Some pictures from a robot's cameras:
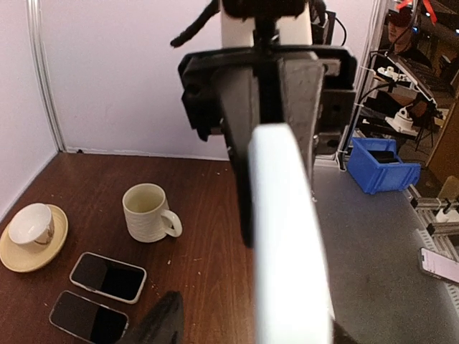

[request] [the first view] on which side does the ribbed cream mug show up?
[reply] left
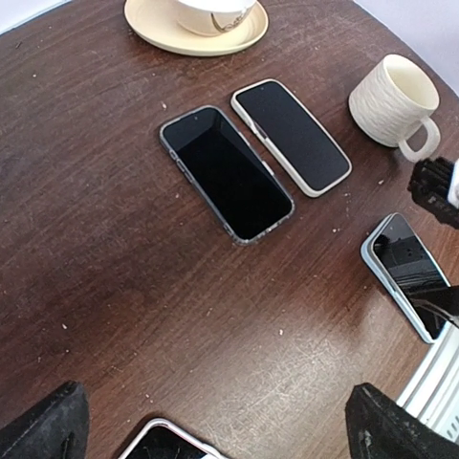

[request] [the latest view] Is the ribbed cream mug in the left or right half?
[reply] right
